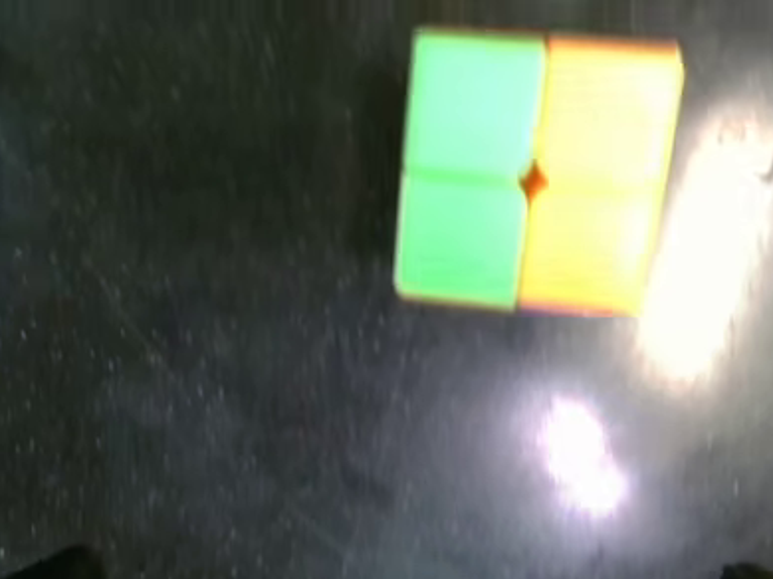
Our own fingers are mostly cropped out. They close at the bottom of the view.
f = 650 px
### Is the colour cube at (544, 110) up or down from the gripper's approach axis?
It's up.

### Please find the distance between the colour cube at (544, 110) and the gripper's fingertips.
Distance is 8.8 cm.

